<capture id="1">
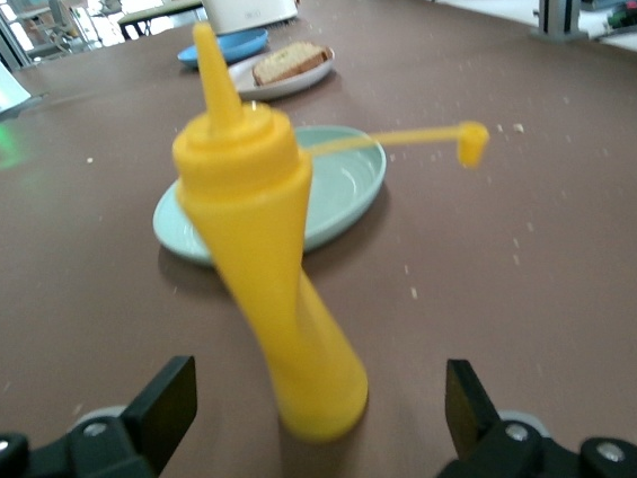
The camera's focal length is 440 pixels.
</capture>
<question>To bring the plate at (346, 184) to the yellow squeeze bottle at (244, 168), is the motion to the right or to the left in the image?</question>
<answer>left</answer>
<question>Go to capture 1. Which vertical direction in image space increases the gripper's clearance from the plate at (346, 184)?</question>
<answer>down</answer>
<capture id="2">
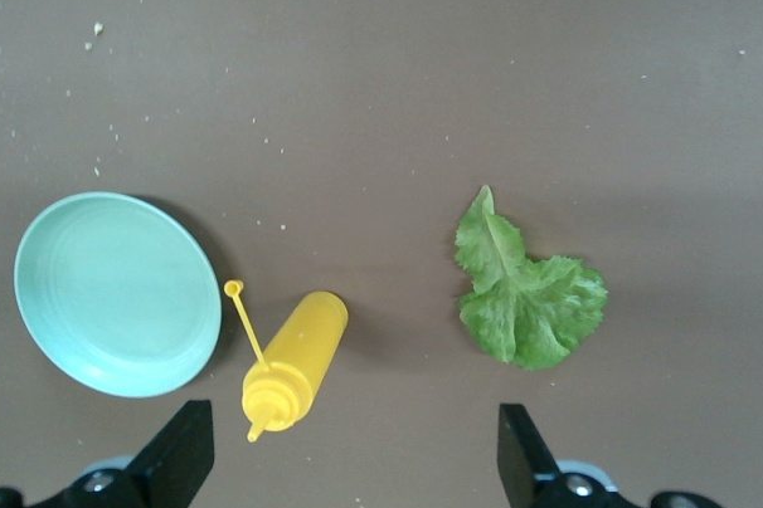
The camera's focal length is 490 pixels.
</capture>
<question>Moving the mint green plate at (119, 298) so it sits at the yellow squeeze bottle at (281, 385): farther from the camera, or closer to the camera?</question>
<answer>closer</answer>
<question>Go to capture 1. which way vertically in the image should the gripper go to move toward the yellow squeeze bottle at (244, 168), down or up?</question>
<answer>up</answer>
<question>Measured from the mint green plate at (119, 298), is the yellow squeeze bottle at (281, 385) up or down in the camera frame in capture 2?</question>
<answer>down</answer>
